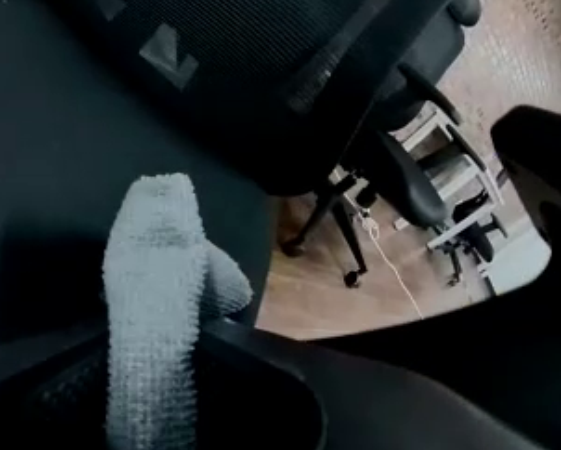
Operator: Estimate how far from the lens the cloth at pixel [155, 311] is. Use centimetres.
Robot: 7.7 cm
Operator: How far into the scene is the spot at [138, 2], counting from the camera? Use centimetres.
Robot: 21.3 cm
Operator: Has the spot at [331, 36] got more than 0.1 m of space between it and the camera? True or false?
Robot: true
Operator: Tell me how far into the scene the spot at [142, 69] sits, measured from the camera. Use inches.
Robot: 9.6 in
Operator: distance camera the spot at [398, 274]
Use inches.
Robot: 72.7 in
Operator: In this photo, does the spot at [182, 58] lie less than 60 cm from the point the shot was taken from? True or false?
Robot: true
